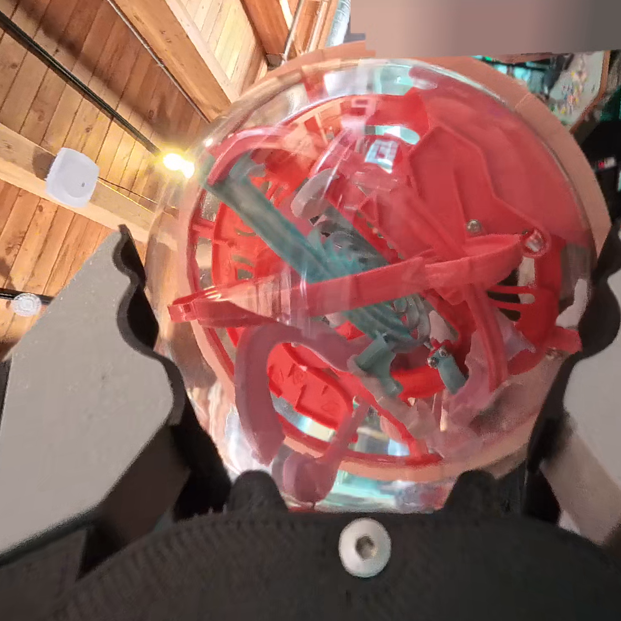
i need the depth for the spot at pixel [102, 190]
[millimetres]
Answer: about 2372 millimetres
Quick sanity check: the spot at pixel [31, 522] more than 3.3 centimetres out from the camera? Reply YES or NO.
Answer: YES
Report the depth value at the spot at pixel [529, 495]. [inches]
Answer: about 3.2 inches
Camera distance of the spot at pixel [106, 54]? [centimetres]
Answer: about 259.7 centimetres
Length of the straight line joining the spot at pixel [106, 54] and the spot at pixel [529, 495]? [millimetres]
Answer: about 3258 millimetres
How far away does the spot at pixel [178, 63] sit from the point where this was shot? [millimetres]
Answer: about 2982 millimetres
